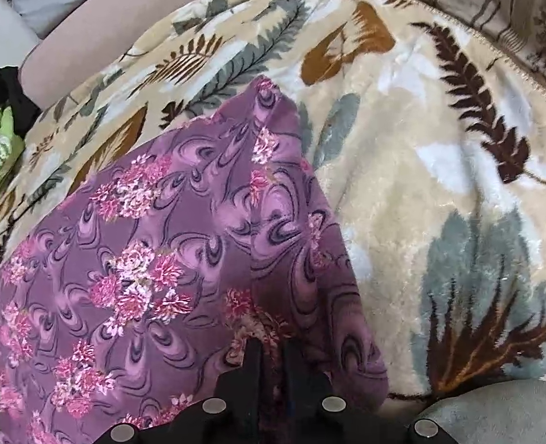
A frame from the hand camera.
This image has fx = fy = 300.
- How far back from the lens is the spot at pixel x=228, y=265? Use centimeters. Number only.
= 14.8
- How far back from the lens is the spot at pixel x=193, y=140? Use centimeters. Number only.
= 18.4
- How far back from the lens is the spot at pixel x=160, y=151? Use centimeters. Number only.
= 19.2
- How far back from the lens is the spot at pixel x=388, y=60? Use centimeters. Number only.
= 19.6
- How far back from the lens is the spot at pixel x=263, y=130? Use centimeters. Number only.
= 16.3
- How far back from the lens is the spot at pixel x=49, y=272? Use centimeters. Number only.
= 18.5
